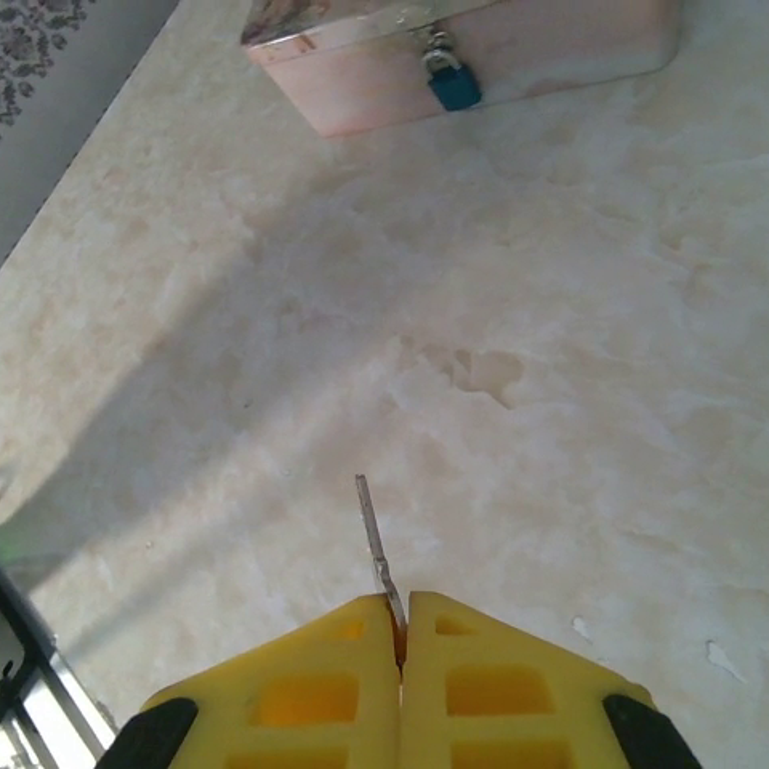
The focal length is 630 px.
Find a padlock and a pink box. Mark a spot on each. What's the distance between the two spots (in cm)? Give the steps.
Padlock: at (449, 76), depth ~ 36.2 cm
Pink box: at (358, 80), depth ~ 39.0 cm
Offset in the image plane ~ 5.5 cm
Depth offset = 39.0 - 36.2 = 2.8 cm
Total distance = sqrt(offset in the image plane**2 + depth offset**2) = sqrt(5.5**2 + 2.8**2) = 6.2 cm
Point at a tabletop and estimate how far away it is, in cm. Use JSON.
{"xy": [646, 402], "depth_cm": 28.3}
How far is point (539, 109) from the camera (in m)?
0.37
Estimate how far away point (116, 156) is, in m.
0.58
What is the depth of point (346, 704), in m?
0.07
